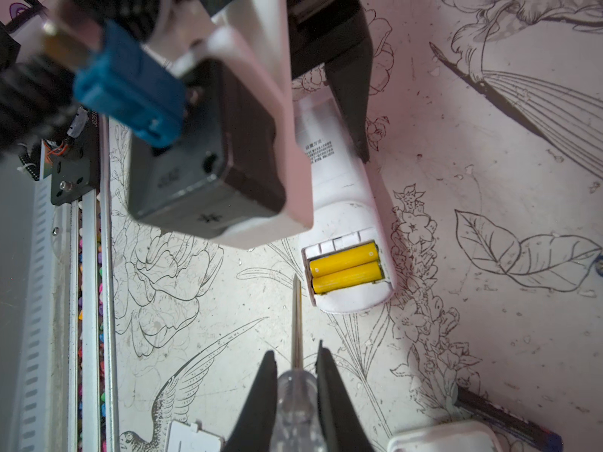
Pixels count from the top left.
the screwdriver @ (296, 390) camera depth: 73 millimetres
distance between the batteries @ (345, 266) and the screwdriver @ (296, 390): 92 millimetres
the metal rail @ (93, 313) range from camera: 248 millimetres
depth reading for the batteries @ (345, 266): 159 millimetres
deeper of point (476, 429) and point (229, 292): Point (229, 292)
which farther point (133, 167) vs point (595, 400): Point (595, 400)
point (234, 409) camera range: 182 millimetres
